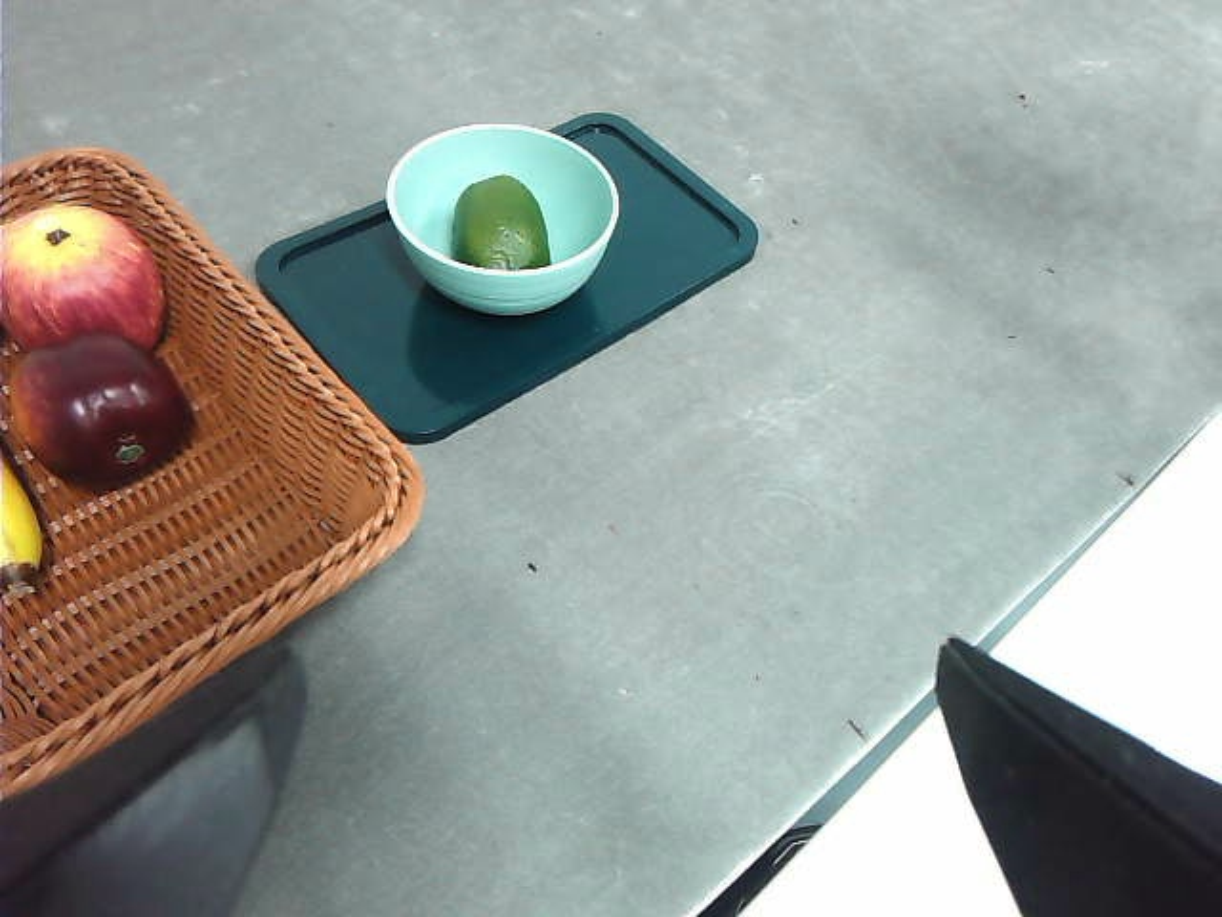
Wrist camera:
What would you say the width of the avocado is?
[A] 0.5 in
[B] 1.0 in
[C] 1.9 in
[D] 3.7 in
[C]
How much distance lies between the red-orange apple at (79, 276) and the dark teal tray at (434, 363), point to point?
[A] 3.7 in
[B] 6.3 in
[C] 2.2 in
[B]
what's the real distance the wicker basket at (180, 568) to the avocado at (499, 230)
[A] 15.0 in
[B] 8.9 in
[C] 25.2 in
[B]
